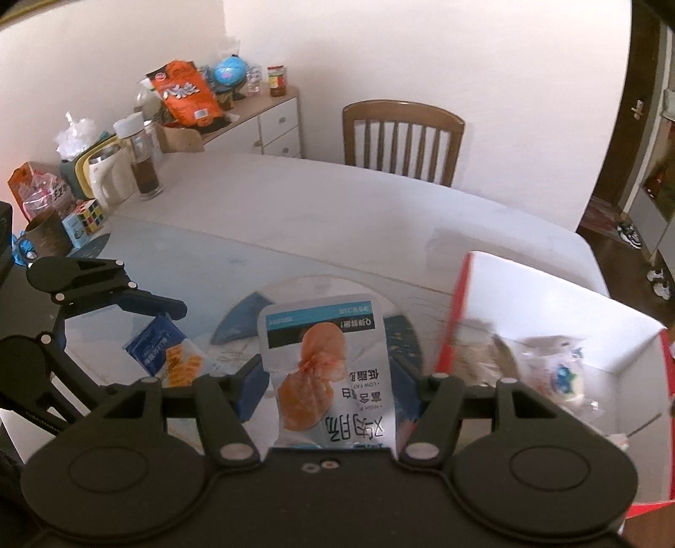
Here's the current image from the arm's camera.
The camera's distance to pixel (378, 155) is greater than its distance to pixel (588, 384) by 88.9 centimeters.
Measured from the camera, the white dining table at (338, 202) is 55.4 centimeters away.
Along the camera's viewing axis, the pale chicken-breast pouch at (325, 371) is 13.5 centimeters out.
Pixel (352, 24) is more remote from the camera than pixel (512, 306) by 55.8 centimeters.
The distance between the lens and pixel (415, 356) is 33.8 centimeters.
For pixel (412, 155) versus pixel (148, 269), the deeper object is pixel (412, 155).
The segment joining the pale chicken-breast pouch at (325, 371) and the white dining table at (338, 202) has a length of 46.1 centimeters.
